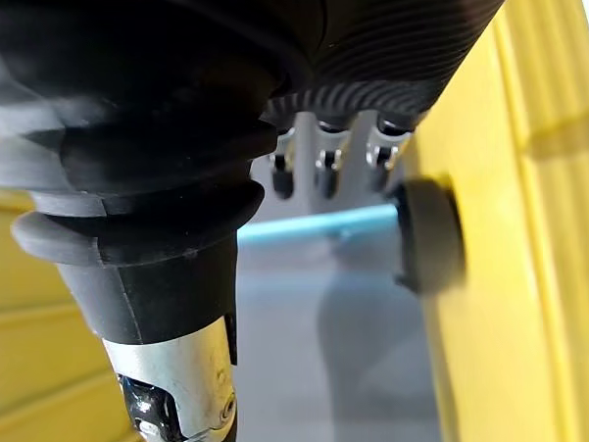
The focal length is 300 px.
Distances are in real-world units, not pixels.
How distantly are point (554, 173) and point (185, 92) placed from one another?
0.810 feet

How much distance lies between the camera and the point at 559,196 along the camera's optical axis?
0.661ft

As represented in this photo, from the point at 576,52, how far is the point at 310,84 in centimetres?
23.9

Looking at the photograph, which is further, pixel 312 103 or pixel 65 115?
pixel 312 103

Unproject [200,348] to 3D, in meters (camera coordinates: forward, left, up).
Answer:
(0.077, 0.025, -0.034)

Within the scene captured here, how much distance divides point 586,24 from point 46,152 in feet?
1.039

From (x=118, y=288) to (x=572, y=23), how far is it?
12.52 inches

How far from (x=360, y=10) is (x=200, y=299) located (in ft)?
0.241

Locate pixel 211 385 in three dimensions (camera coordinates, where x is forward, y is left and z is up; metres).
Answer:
(0.082, 0.024, -0.047)

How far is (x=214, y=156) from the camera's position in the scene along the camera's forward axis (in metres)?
0.052

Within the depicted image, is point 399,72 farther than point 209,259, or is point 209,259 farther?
point 399,72

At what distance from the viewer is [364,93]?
11.4 cm

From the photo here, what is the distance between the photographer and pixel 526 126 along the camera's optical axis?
0.201 metres

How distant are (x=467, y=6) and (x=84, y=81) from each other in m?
0.092

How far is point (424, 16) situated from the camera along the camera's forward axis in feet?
0.246

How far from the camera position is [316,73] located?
3.35 inches

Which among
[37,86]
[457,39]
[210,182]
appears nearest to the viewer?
[37,86]

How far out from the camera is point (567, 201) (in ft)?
0.659

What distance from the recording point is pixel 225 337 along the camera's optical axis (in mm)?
82

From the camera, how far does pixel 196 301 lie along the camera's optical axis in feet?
0.233

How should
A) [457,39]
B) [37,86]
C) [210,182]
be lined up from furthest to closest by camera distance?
[457,39] > [210,182] > [37,86]

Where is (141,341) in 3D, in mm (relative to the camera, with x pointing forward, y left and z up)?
(70, 37, -30)

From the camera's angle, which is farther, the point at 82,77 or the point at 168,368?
the point at 168,368
